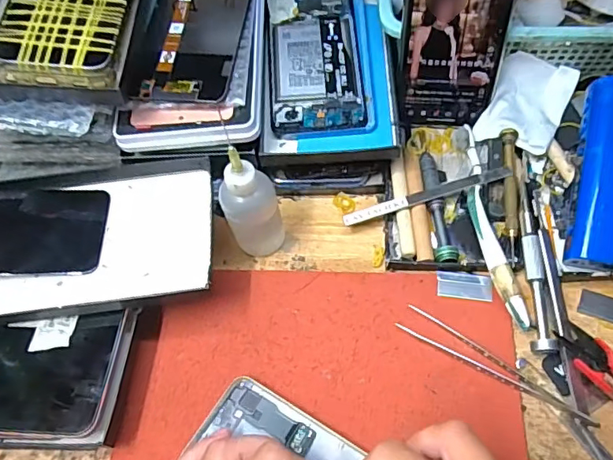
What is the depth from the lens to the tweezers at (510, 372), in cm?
33.6
